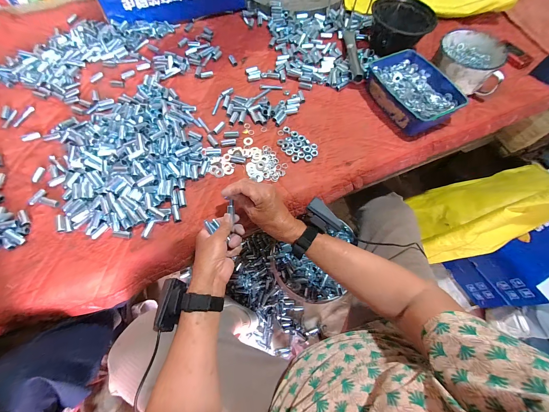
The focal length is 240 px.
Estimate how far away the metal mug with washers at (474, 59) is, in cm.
59.5
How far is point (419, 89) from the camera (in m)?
0.54
